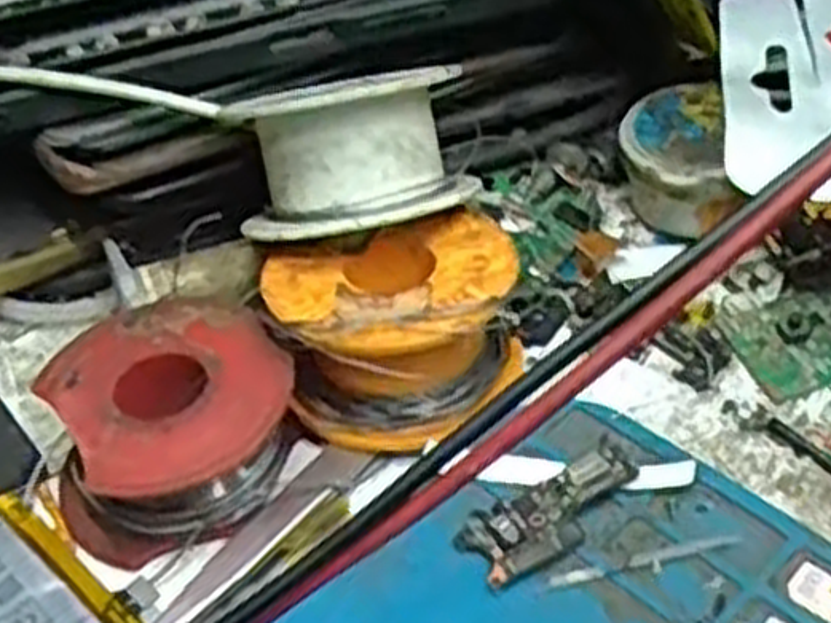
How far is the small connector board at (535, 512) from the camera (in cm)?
24.8
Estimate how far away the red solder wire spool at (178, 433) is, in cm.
25.7
